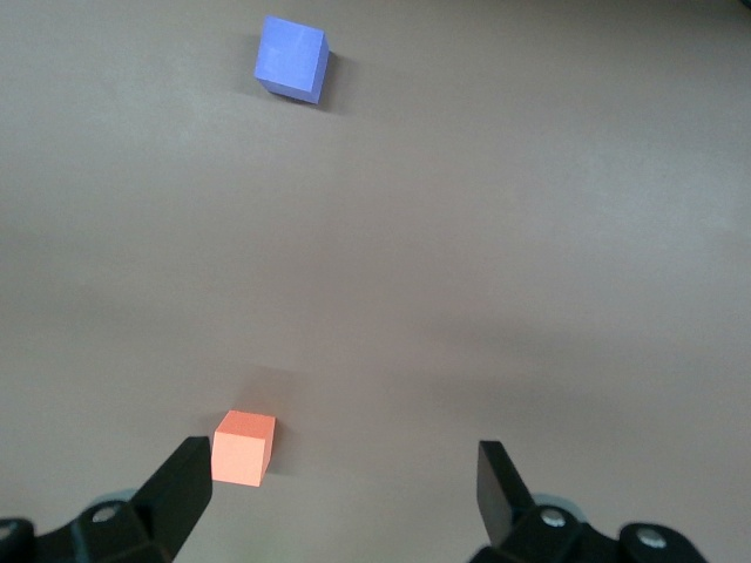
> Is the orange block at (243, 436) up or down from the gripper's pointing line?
down
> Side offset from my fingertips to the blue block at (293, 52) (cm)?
7.1 centimeters left
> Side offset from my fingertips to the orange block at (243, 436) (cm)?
14.5 centimeters left
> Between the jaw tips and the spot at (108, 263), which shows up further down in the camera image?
the jaw tips
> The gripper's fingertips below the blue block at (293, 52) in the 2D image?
yes
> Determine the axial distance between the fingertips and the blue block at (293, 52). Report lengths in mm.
320 millimeters
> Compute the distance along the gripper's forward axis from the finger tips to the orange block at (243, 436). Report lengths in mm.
353 millimeters
